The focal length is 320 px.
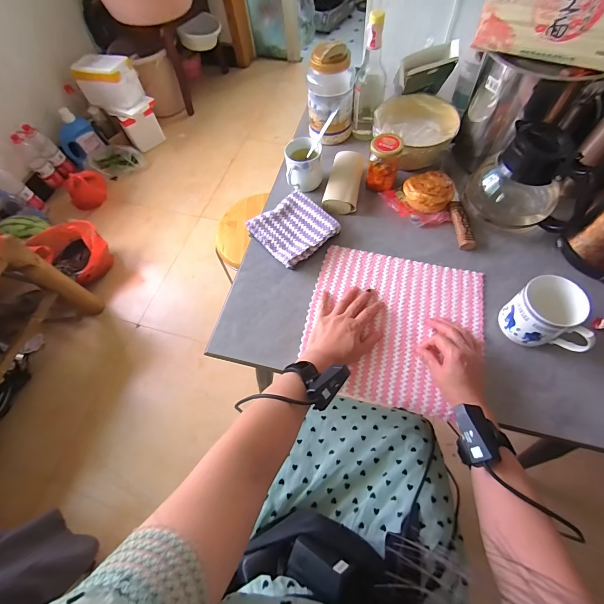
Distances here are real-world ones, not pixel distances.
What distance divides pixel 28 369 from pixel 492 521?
1528 mm

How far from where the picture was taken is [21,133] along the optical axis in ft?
4.766

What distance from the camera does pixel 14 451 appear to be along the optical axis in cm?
109.8

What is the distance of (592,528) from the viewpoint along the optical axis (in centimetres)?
95.7

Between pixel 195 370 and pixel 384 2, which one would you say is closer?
pixel 384 2

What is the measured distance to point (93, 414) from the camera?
1190 mm

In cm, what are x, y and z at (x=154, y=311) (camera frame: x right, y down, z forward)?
(-60.7, 4.1, 131.5)

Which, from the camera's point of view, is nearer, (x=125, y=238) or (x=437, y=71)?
(x=437, y=71)

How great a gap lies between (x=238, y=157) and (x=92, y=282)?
928mm

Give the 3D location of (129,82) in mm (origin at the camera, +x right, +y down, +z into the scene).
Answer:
(-835, -1060, 1542)

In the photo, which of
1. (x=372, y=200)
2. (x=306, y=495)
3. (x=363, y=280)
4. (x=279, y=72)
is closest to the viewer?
(x=306, y=495)

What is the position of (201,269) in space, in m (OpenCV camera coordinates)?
(-0.441, -0.142, 1.401)

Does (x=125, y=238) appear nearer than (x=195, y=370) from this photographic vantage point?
No

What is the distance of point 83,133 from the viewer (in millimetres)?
1609

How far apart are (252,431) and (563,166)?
1.988 ft

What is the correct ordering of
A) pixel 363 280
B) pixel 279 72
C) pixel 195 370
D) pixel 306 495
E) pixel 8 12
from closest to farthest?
pixel 306 495 < pixel 363 280 < pixel 195 370 < pixel 8 12 < pixel 279 72

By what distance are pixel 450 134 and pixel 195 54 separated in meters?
1.940

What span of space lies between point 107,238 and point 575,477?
1.987m

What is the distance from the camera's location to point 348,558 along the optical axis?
15.60 inches

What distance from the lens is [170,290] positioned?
1358 mm

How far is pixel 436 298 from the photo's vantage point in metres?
0.586

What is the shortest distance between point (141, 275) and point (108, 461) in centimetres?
74.6

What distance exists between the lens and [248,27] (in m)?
1.893
